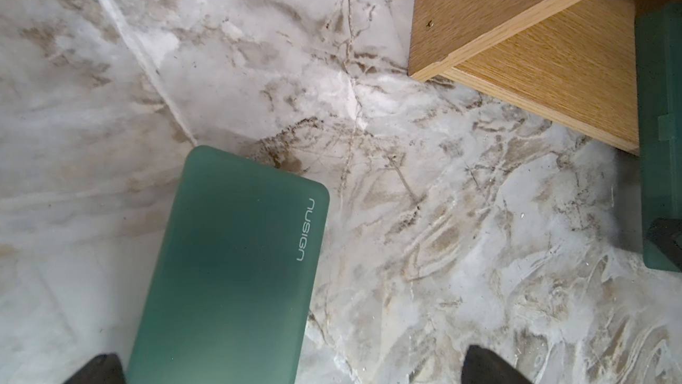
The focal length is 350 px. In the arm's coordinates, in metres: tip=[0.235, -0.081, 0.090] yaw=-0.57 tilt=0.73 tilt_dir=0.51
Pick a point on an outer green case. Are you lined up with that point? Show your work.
Outer green case: pixel (210, 374)
Spot straight below the gripper: (246, 323)
Offset right in the picture ≈ -0.012 m
Offset up in the picture ≈ -0.016 m
Picture right, in the arm's axes = (cos(yaw), sin(yaw)) = (cos(-0.57), sin(-0.57)) = (0.842, -0.540)
Picture up, in the arm's axes = (-sin(yaw), cos(yaw)) = (0.540, 0.842)
Move = offset right * picture right + offset up * picture up = -0.012 * (0.842, -0.540) + (-0.016) * (0.540, 0.842) = (-0.019, -0.007) m
Target = tip + move = (0.235, -0.081) + (-0.019, -0.007) = (0.216, -0.088) m
Distance to move = sqrt((-0.019)^2 + (-0.007)^2) = 0.02025 m
Lined up (within 0.02 m)? 0.02025 >= 0.02, so no
